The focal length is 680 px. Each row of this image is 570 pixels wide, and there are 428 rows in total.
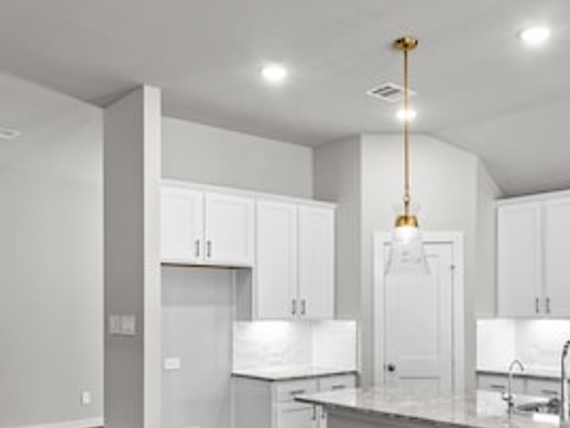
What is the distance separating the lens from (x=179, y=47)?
4084 millimetres

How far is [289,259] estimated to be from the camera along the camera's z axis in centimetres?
564

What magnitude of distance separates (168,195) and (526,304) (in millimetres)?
3111

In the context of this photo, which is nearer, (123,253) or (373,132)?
(123,253)

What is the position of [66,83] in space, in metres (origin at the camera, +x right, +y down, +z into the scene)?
(-1.42, -0.83, 4.77)

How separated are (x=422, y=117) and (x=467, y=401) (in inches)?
99.2

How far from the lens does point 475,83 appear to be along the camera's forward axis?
4518 mm

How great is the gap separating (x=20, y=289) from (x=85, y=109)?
322 centimetres

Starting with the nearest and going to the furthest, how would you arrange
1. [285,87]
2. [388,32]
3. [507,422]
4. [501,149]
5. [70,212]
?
[507,422] → [388,32] → [285,87] → [501,149] → [70,212]

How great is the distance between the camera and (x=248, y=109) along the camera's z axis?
5.22 meters

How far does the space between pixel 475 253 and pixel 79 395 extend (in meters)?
4.98

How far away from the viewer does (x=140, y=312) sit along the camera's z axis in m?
4.58

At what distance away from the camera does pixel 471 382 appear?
18.4 ft

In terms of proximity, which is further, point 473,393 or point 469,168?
point 469,168

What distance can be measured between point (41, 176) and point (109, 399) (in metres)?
3.81

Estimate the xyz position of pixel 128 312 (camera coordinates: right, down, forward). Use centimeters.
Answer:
(-106, 70, 474)

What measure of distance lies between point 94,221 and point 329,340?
3.76m

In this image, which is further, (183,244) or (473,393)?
(183,244)

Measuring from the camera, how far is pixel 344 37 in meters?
3.85

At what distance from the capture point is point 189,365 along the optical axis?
543 cm

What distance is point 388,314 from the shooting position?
5586mm

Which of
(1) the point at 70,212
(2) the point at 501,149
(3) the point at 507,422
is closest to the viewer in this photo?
(3) the point at 507,422

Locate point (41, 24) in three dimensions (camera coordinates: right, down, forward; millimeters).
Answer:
(-1254, -969, 3823)
